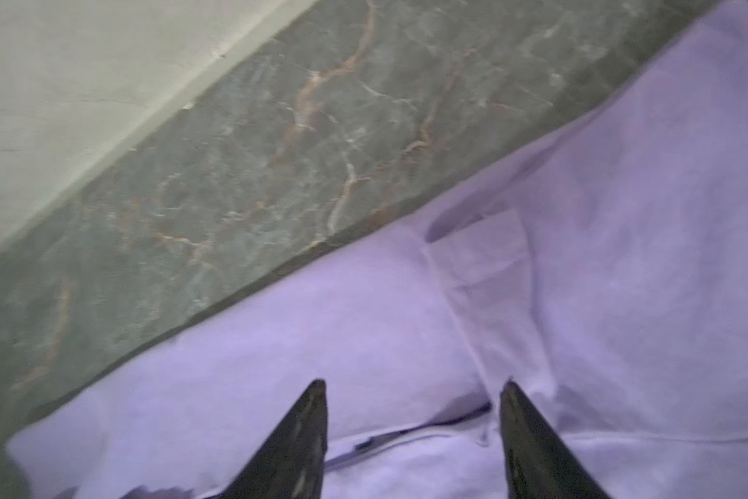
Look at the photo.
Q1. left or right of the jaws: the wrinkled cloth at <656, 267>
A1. Right

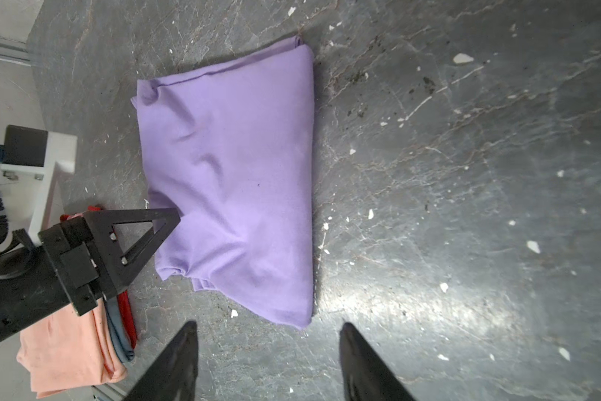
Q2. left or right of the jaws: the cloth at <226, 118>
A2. Left

